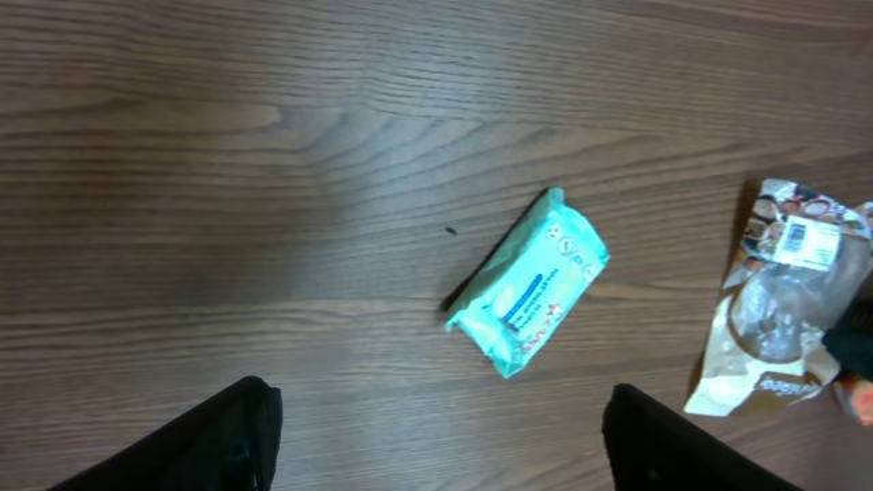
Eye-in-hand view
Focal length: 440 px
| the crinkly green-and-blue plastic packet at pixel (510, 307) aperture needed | 7 cm |
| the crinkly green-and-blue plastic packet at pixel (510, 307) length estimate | 12 cm |
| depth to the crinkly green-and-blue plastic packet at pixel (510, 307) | 31 cm |
